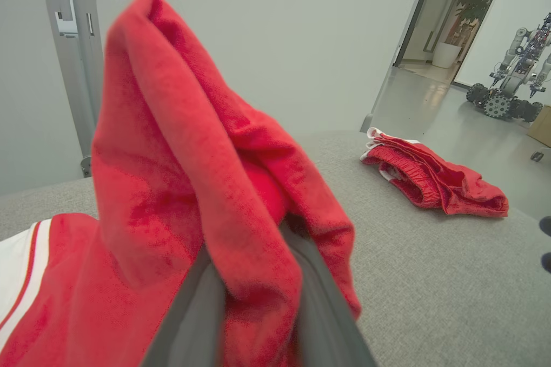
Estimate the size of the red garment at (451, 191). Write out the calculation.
Actual size ≈ 18.7 cm
Edge pixels: (370, 149), (501, 217)
Size in the image = sqrt((501 - 370)^2 + (217 - 149)^2) = 148 px
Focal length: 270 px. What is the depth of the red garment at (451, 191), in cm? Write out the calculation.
Depth = focal length * actual size / size in the image = 270 * 18.7 / 148 = 34.1 cm
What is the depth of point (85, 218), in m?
0.211
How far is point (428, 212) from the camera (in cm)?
32.7
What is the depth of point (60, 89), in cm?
47.3
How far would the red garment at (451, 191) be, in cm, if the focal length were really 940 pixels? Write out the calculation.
Depth = focal length * actual size / size in the image = 940 * 18.7 / 148 = 118.8 cm
